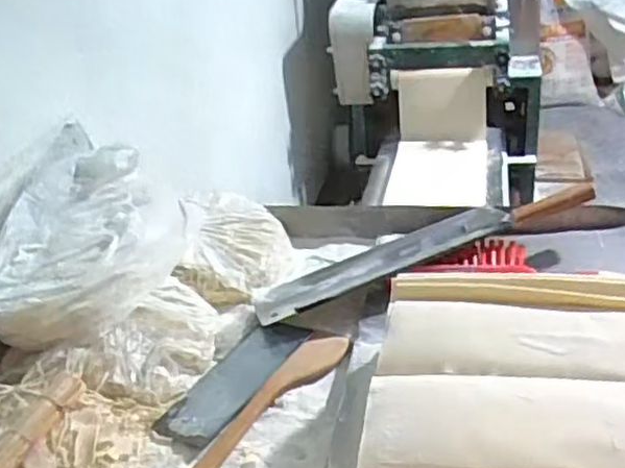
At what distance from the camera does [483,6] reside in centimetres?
224.2

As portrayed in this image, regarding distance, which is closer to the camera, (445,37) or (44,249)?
(44,249)

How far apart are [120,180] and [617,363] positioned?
2.177 ft

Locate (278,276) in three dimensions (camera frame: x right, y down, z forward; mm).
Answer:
(-46, 58, 979)

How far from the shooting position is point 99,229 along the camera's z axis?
893 mm

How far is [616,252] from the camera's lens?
3.134 ft

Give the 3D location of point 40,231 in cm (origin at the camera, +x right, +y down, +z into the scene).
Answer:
(-32.6, -0.2, 89.8)

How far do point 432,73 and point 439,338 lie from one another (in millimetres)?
1648

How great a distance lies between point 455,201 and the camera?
2347mm

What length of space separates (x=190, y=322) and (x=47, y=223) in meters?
0.220

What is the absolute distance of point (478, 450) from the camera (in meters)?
0.529

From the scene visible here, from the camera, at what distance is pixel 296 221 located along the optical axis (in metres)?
1.068

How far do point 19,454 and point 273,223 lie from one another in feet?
1.571

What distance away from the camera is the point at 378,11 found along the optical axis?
86.92 inches

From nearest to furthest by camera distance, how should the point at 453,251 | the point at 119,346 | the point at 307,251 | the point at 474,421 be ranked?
the point at 474,421
the point at 119,346
the point at 453,251
the point at 307,251

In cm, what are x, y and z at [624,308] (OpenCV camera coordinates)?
(30.1, 7.1, 66.5)

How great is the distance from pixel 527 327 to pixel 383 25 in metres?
1.705

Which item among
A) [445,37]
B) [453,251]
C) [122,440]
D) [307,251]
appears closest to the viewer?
[122,440]

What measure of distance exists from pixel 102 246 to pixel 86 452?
245mm

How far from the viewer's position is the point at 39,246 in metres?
0.876

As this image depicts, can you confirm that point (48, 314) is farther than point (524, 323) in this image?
Yes

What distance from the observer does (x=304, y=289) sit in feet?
3.012

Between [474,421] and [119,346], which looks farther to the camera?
[119,346]
